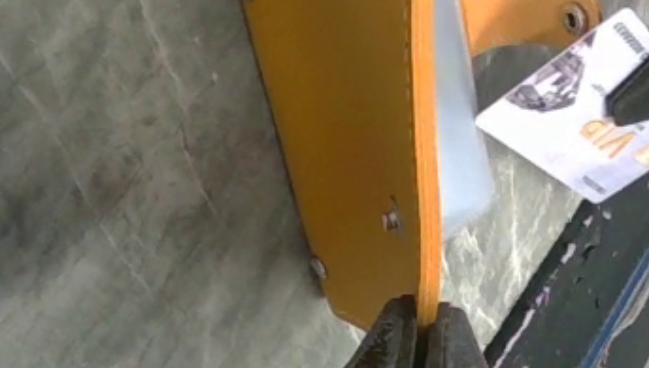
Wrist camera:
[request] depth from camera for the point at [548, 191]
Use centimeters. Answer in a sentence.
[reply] The point at [548, 191] lies at roughly 30.4 centimetres from the camera.
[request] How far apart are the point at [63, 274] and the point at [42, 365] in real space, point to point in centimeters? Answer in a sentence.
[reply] The point at [63, 274] and the point at [42, 365] sit about 1.9 centimetres from each other.
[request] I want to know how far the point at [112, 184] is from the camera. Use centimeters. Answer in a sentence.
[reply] The point at [112, 184] has a depth from the camera of 17.7 centimetres.
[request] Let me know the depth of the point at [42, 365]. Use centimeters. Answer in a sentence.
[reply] Along the camera's viewing axis, the point at [42, 365] is 17.3 centimetres out.
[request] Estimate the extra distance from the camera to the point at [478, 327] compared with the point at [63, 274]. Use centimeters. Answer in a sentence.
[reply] Along the optical axis, the point at [478, 327] is offset behind the point at [63, 274] by 11.3 centimetres.
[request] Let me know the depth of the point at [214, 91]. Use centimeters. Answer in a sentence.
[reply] By my estimate, the point at [214, 91] is 19.0 centimetres from the camera.
